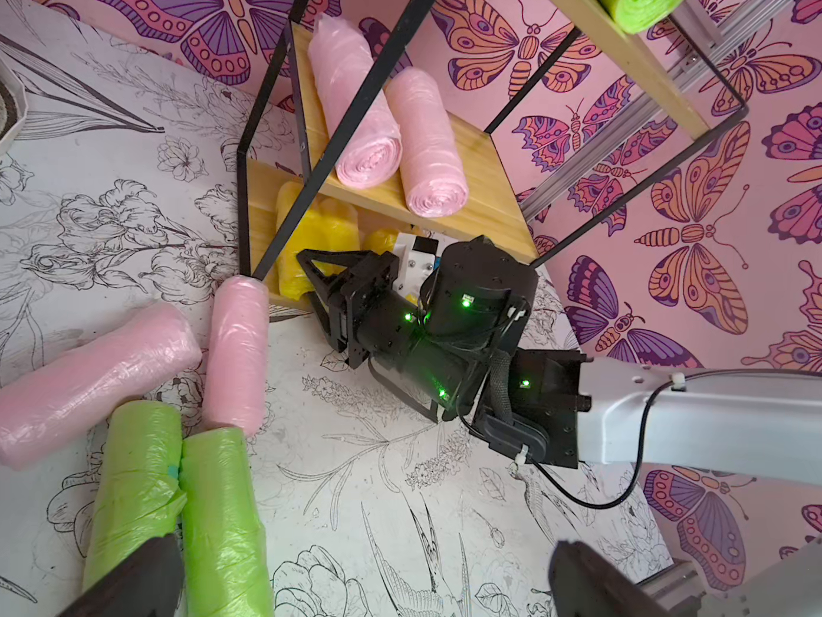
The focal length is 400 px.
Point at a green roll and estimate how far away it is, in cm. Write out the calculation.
Position in the image: (224, 532)
Opposite edges: (184, 542), (264, 535)
Span in the image = √((264 - 184)² + (542 - 535)²) = 80 px
True span ≈ 5.4 cm
Depth = focal length · true span / span in the image = 400 · 5.4 / 80 = 27.0 cm
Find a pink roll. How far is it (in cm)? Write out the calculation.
Position in the image: (55, 401)
Opposite edges: (68, 351), (105, 417)
Span in the image = √((105 - 68)² + (417 - 351)²) = 76 px
True span ≈ 5.2 cm
Depth = focal length · true span / span in the image = 400 · 5.2 / 76 = 27.4 cm
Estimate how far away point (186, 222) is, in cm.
43.3
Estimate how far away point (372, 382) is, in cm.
47.5
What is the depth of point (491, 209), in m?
0.442
